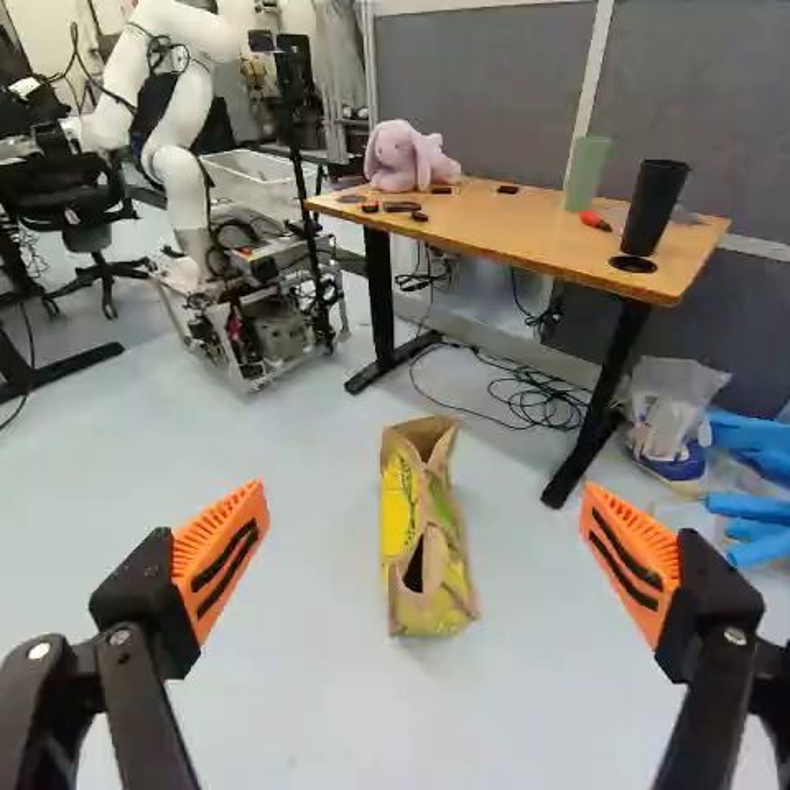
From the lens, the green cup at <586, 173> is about 101.1cm away.
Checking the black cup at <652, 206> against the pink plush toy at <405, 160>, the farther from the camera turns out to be the pink plush toy.
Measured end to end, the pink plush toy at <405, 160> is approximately 26.2cm.
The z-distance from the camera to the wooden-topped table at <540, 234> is 93.5cm.
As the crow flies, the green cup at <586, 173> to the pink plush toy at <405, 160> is 52.5cm.
